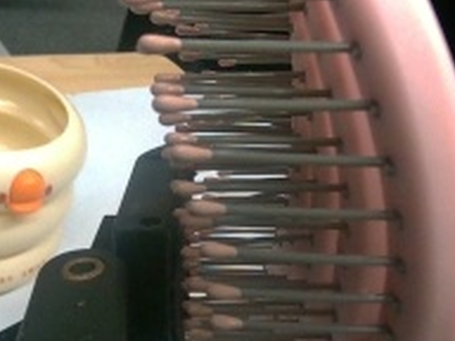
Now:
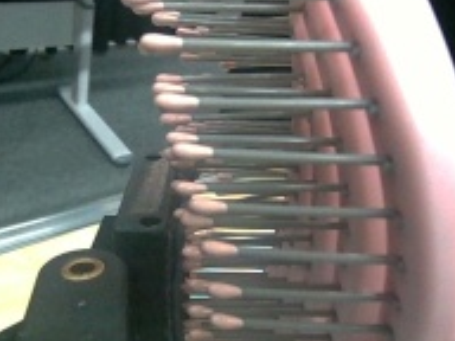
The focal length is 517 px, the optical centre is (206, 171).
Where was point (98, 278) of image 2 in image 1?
on the gripper
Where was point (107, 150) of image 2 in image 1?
out of view
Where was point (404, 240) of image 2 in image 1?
on the gripper
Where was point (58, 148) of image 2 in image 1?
out of view
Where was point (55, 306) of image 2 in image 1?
on the gripper
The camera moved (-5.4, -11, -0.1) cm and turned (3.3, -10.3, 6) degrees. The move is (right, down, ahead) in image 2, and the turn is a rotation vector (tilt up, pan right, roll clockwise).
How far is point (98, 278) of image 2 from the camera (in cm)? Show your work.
Same point in image 1: it moves with the camera, so can't triangulate
Estimated depth ≈ 7.2 cm
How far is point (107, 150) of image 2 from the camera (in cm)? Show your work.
Same point in image 1: out of view, so can't triangulate
Estimated depth ≈ 170.6 cm
